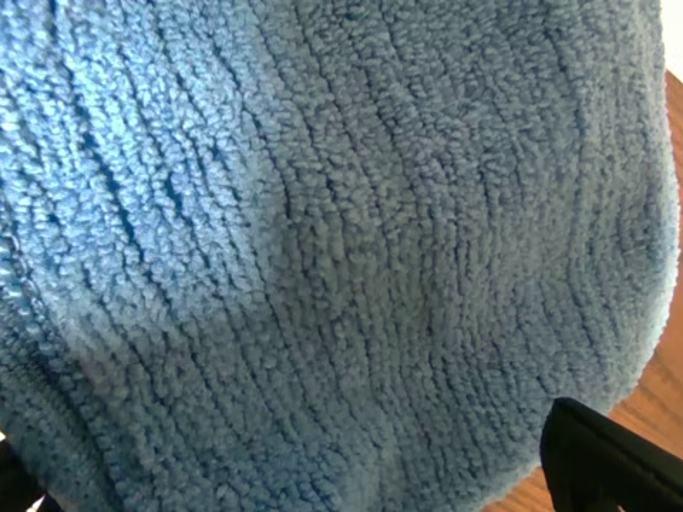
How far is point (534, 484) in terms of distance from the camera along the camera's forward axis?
0.220m

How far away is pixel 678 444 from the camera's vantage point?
9.70 inches

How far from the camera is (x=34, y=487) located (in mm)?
70

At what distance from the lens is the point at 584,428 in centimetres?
8.2

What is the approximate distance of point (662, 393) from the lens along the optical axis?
9.53 inches

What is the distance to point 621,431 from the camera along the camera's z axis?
77mm

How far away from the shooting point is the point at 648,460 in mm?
68

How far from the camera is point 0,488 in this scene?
0.205 ft

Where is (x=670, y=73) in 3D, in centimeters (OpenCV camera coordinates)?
(16.9, -9.4, 24.0)

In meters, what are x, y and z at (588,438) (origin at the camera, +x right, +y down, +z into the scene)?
(0.042, 0.031, 0.080)

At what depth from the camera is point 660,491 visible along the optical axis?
0.208 feet
